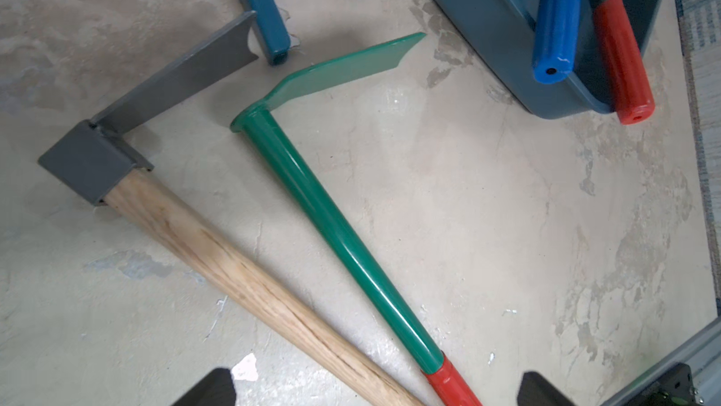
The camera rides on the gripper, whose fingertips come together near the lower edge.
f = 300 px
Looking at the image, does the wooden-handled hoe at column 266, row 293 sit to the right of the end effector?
No.
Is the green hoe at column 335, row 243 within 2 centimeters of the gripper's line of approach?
No.
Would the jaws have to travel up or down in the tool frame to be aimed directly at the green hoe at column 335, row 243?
down
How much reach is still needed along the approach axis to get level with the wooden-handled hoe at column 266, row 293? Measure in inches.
3
